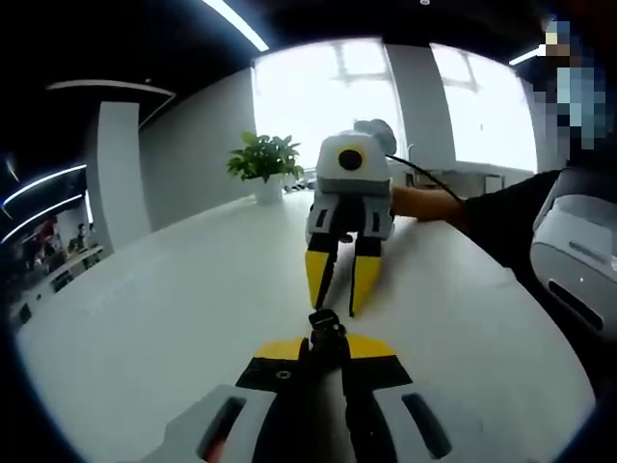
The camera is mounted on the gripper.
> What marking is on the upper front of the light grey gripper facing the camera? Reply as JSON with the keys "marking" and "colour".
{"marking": "ring around a dark centre", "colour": "yellow"}
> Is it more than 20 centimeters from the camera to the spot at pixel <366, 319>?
No.
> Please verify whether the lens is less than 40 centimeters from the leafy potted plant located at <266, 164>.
No.
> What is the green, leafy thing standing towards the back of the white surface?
A potted plant
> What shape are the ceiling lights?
The ceiling lights are long, thin strips.
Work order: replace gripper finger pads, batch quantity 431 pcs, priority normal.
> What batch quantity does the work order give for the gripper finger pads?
431 pcs
